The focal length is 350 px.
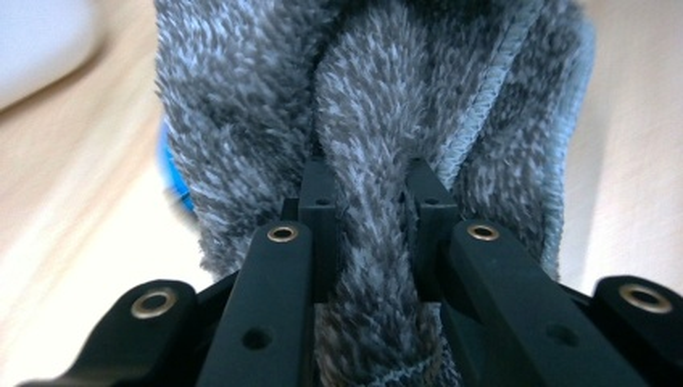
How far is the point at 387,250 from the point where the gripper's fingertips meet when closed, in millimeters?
29

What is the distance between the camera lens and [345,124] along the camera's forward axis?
9.6 centimetres

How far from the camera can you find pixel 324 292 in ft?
0.280

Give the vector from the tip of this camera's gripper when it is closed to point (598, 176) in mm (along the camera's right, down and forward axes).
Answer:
(80, -12, 9)

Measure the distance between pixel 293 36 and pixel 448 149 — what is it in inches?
2.19

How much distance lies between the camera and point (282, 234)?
7.8 centimetres

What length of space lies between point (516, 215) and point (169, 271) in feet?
0.368

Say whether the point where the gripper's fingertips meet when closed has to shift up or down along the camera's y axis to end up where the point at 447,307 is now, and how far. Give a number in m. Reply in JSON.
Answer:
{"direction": "down", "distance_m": 0.019}

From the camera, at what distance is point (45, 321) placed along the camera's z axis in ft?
0.383

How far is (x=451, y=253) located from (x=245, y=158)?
0.064 meters

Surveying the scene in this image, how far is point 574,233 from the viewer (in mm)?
112

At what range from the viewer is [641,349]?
5.3cm

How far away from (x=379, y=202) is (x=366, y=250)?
13 mm

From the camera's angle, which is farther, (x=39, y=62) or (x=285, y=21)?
(x=39, y=62)

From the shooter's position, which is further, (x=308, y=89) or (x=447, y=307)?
(x=308, y=89)

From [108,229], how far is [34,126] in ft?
0.274

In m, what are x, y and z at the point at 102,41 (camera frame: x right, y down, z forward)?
(-0.138, -0.088, 0.200)

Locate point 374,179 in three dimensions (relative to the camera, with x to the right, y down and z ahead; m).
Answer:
(0.009, -0.003, 0.090)

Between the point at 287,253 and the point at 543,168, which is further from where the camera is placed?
the point at 543,168

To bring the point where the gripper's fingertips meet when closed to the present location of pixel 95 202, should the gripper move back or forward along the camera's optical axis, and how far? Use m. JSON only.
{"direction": "forward", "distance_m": 0.028}

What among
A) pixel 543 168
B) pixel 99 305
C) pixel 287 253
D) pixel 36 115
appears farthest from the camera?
pixel 36 115

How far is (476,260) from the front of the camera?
67mm

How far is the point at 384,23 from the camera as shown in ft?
0.328

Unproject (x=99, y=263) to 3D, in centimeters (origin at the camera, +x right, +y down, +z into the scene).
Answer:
(-8.8, 2.6, 12.6)

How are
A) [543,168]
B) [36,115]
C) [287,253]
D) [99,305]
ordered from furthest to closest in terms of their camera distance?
[36,115], [99,305], [543,168], [287,253]

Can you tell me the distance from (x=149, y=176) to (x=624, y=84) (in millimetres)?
199

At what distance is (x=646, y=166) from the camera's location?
0.121m
